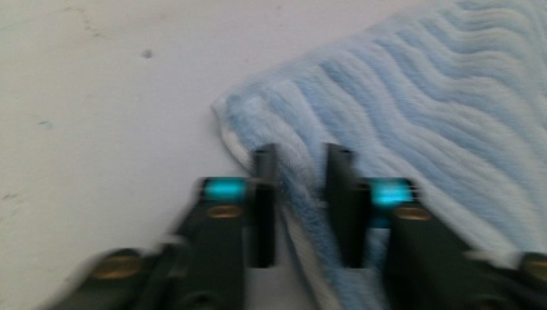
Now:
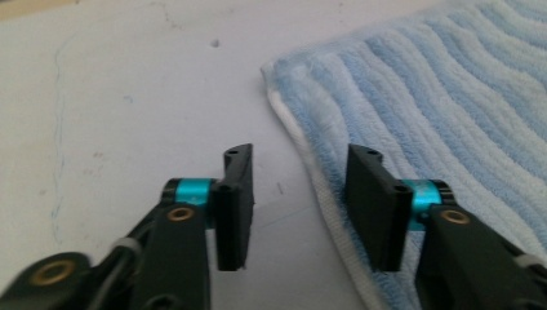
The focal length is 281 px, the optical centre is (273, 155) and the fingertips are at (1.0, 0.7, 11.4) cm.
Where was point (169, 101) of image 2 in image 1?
[98, 124]
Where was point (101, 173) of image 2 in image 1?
[16, 219]
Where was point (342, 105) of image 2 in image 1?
[308, 142]
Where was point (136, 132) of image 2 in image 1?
[59, 164]
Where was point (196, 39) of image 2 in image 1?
[124, 49]
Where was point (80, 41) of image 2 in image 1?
out of view
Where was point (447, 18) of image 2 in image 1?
[396, 36]
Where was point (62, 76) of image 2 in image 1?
out of view
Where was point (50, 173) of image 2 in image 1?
out of view
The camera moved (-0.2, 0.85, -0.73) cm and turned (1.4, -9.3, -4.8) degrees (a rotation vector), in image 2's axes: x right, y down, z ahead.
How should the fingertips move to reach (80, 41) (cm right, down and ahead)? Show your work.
Same point in image 1: out of view, so can't triangulate
Estimated depth ≈ 18.0 cm
Right of the camera = (x - centre x) * depth / focal length = (80 - 273) * 18.0 / 281 = -12.4 cm
Down from the camera = (y - centre y) * depth / focal length = (41 - 155) * 18.0 / 281 = -7.3 cm
From the fingertips = (right, down, depth) - fingertips = (-12.4, -7.3, 18.0) - (1.0, 0.7, 11.4) = (-13.4, -8.0, 6.6) cm
Between the fingers? no
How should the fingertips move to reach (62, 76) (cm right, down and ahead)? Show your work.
Same point in image 1: out of view, so can't triangulate
Estimated depth ≈ 16.4 cm
Right of the camera ≈ -12.5 cm
Down from the camera ≈ -4.6 cm
From the fingertips = (right, down, depth) - fingertips = (-12.5, -4.6, 16.4) - (1.0, 0.7, 11.4) = (-13.5, -5.3, 5.0) cm
Between the fingers? no
